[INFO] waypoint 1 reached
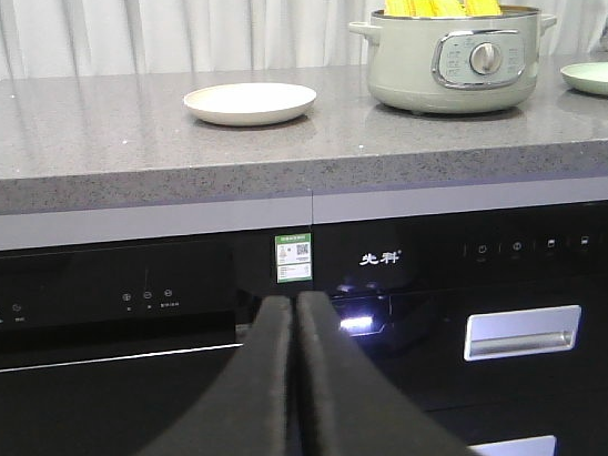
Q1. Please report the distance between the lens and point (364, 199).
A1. 66.9 cm

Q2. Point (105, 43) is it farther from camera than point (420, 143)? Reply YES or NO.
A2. YES

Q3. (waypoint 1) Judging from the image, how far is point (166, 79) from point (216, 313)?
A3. 59.9 cm

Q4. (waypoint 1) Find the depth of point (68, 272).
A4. 64.9 cm

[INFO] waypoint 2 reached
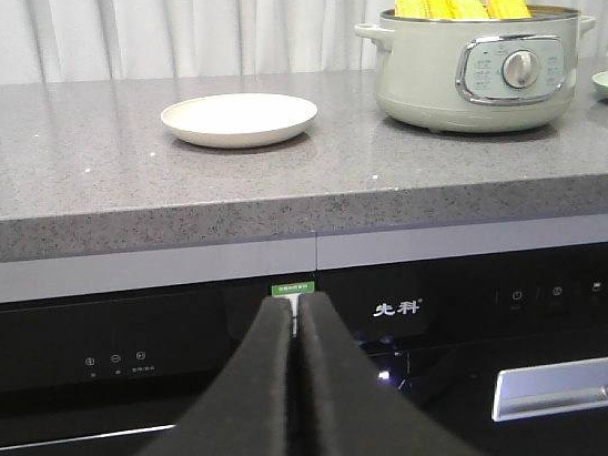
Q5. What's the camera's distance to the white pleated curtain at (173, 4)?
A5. 102.3 cm

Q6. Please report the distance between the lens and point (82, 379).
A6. 56.4 cm

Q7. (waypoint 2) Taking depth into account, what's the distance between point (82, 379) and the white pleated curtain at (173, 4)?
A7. 73.7 cm

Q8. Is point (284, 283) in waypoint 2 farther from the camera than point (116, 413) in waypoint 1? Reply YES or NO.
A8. NO

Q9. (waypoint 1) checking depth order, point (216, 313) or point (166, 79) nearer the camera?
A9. point (216, 313)

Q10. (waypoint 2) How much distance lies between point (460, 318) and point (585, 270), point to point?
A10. 14.6 cm

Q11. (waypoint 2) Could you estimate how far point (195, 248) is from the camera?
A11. 52.6 cm

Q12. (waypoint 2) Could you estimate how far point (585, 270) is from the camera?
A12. 61.8 cm

